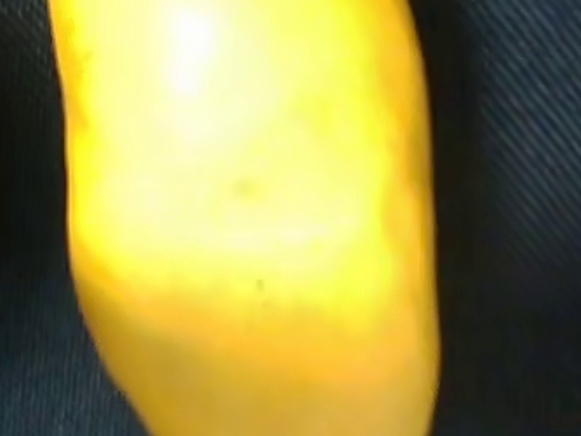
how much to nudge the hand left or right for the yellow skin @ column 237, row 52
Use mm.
10mm to the right
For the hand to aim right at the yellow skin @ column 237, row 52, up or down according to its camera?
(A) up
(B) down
A
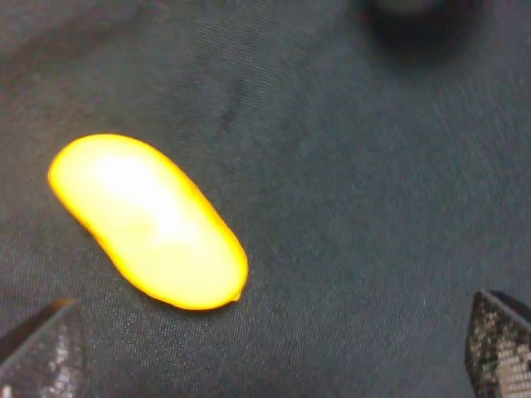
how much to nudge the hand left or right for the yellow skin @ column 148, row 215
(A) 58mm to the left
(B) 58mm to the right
A
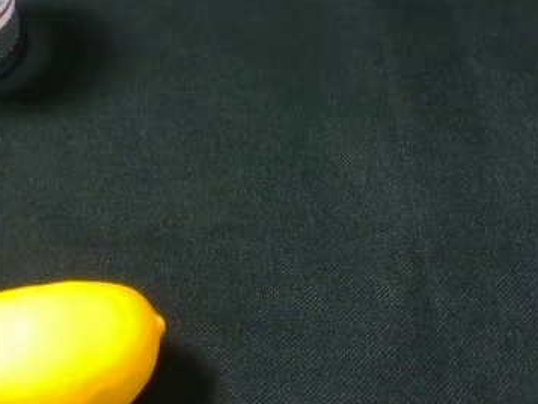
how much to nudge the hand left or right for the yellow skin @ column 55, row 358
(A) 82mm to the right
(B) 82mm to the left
B
